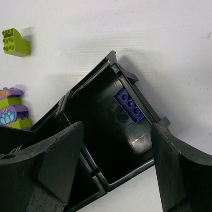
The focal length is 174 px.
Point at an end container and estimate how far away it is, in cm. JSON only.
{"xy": [123, 77], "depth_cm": 22.9}
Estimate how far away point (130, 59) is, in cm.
30.5
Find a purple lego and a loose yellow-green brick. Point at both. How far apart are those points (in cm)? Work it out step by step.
Purple lego: pixel (129, 105), depth ≈ 30.0 cm
Loose yellow-green brick: pixel (14, 42), depth ≈ 35.2 cm
Difference in the image plane ≈ 26.5 cm
Depth difference = 35.2 − 30.0 = 5.2 cm
Distance = √(difference in the image plane² + depth difference²) = √(26.5² + 5.2²) = 27.0 cm
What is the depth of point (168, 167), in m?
0.090
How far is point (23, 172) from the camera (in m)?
0.062
